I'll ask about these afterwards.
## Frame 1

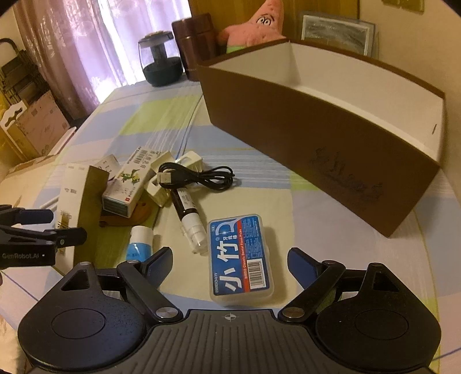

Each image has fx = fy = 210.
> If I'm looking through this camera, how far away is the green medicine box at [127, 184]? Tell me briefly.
Depth: 248 mm.
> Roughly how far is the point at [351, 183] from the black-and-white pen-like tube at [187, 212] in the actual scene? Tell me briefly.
About 181 mm.
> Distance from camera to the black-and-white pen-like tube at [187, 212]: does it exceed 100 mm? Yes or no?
Yes.
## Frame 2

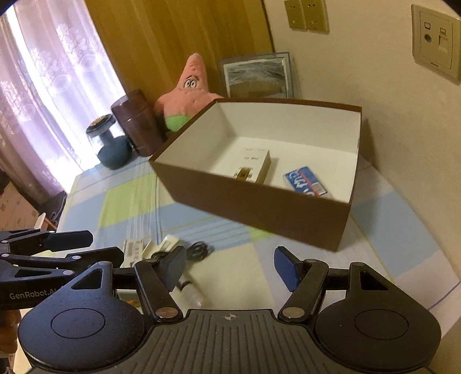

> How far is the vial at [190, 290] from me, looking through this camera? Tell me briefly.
Roughly 295 mm from the viewpoint.
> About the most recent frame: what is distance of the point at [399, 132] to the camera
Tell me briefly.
About 268 mm.
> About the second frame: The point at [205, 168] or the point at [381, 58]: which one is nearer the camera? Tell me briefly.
The point at [381, 58], it seems.
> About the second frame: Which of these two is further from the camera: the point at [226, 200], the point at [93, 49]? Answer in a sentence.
The point at [93, 49] is the more distant one.
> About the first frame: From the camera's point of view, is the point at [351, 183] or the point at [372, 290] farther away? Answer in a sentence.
I'd go with the point at [351, 183].
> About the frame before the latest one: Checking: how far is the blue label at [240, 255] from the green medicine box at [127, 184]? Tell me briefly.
About 166 mm, straight-line.
